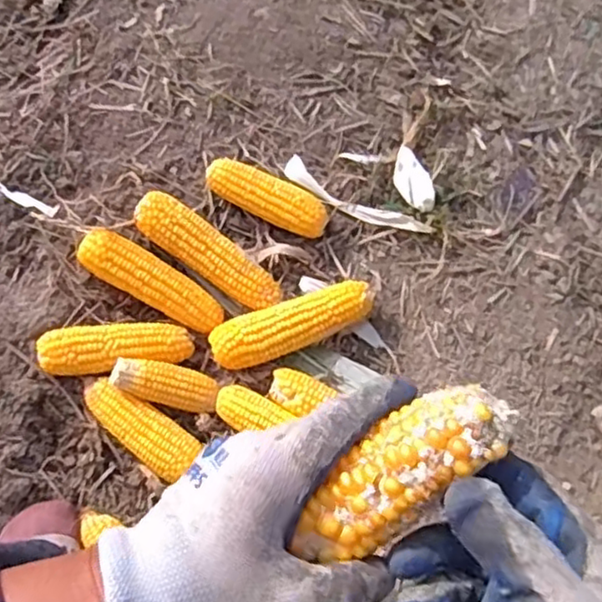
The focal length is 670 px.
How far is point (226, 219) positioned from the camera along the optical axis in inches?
32.10

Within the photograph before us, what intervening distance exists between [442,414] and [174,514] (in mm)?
121

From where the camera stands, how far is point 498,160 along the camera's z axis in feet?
2.83

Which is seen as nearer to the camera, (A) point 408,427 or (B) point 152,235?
(A) point 408,427

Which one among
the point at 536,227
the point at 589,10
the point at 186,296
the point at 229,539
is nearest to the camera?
the point at 229,539

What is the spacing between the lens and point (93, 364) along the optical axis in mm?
727

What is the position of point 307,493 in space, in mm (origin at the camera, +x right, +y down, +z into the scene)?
(3, 80, 284)

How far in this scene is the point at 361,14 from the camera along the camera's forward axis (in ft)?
3.04

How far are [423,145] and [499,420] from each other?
65.4 centimetres

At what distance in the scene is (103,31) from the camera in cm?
91.2

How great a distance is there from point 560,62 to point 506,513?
83.2cm

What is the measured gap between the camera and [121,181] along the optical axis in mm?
811

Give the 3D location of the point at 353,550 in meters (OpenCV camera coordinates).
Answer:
(0.023, 0.107, 0.293)

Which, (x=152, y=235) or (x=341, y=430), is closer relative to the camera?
(x=341, y=430)

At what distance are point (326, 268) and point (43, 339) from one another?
334mm

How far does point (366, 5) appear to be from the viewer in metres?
0.93

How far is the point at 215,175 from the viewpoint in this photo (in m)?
0.80

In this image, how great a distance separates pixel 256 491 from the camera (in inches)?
10.85

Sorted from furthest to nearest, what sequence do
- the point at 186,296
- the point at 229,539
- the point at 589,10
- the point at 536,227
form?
the point at 589,10
the point at 536,227
the point at 186,296
the point at 229,539

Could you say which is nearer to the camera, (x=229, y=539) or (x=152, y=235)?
(x=229, y=539)

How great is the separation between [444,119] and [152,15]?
1.423ft

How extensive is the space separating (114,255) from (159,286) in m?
0.06

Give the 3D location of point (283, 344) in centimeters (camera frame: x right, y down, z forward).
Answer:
(-2.0, 4.8, 75.2)
